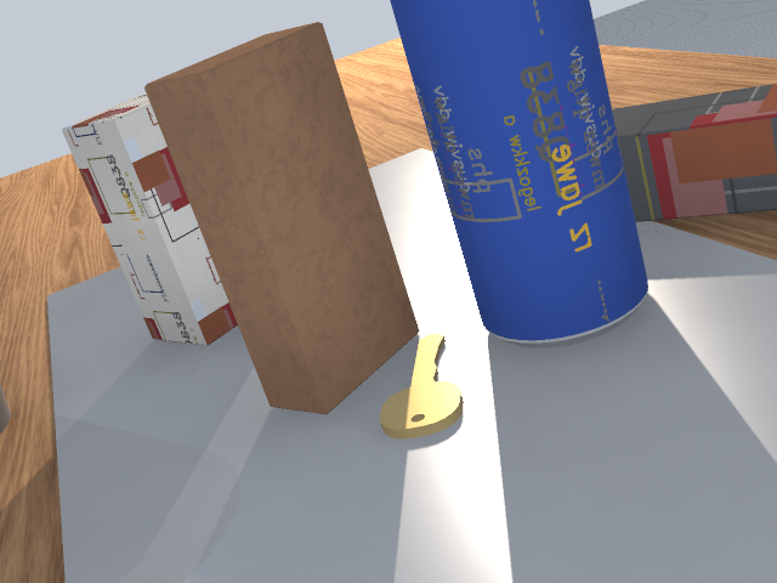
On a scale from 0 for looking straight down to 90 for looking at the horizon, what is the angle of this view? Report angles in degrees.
~69 degrees
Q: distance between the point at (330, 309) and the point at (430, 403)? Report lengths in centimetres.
~4.4 centimeters
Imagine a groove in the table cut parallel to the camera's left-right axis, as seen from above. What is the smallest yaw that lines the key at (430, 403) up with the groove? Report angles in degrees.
~83 degrees
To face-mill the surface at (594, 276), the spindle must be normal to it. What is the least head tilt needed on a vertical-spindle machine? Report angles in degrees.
~90 degrees
